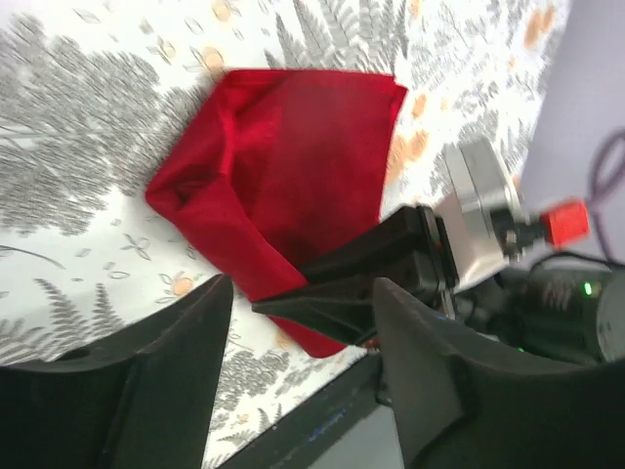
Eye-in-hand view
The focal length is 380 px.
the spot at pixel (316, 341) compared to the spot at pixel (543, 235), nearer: spot at pixel (543, 235)
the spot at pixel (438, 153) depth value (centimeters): 40.3
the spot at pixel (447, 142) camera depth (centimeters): 40.6
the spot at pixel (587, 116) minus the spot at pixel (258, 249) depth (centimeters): 33.8
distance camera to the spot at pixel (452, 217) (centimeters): 22.0
